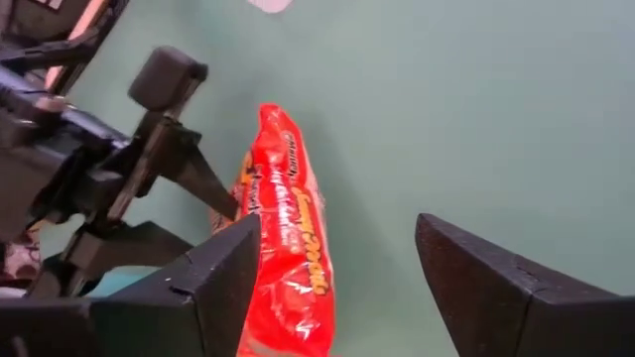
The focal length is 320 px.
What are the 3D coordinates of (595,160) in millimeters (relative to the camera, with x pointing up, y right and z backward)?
(9, 119, -139)

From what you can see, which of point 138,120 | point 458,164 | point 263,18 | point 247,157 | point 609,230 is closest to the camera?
point 609,230

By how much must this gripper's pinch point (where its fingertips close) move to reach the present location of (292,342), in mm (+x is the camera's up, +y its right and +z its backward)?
(-57, -22, -43)

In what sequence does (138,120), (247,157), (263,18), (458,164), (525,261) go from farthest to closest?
(138,120), (263,18), (247,157), (458,164), (525,261)

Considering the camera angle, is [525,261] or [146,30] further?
[146,30]

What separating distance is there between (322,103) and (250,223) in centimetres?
15.1

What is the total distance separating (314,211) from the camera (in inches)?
7.34

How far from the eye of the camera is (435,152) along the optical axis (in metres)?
0.179

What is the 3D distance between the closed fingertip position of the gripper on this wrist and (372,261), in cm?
8.7

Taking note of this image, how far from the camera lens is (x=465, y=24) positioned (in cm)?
18.3

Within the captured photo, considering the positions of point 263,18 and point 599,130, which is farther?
point 263,18

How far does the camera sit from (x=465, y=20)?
0.183 meters

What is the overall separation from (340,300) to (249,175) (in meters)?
0.094

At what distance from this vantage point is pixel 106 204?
0.189 m

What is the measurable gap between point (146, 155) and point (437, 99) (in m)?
0.175

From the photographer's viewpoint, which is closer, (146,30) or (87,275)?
(87,275)

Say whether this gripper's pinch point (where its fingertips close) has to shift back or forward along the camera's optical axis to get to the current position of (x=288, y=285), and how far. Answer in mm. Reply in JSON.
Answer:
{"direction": "forward", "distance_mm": 51}

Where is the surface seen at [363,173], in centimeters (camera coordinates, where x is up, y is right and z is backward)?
(0.4, 2.9, -20.3)

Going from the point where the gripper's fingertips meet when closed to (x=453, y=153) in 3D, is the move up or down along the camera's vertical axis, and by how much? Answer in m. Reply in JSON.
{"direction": "up", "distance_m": 0.033}

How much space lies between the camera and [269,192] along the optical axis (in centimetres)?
18.9

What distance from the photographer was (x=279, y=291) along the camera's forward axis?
0.523 ft

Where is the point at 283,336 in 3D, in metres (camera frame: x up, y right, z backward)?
(-0.073, -0.016, -0.153)

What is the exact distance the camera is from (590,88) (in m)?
0.144

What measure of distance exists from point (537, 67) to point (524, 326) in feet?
0.468

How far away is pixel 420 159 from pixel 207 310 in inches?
5.81

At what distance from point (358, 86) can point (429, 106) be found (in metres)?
0.051

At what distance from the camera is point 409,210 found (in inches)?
7.14
